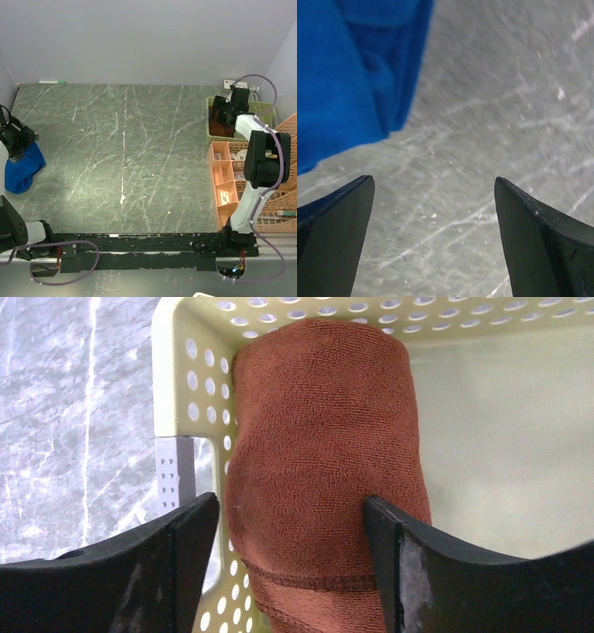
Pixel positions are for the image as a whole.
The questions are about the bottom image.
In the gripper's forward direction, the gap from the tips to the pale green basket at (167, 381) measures 1 in.
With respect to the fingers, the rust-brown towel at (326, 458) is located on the right.
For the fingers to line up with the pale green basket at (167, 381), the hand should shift 2 in to the left.
